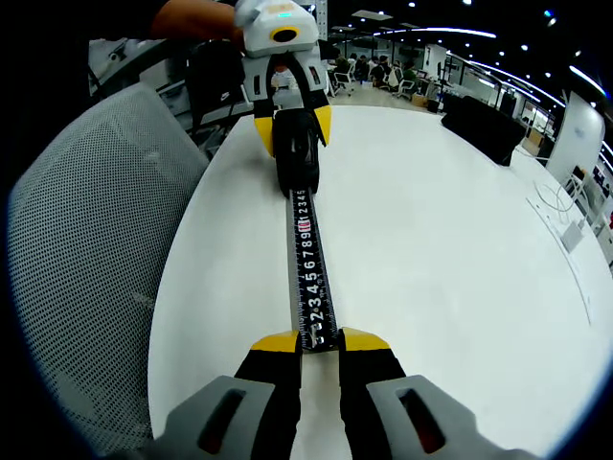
If detections are sorted by top-left-origin y in ascending order, which comes first, the black tape measure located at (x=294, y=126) or the partly drawn black numbered blade?
Answer: the black tape measure
If this image were a map with north pointing down, which of the black tape measure or the partly drawn black numbered blade would lie further north?
Answer: the partly drawn black numbered blade
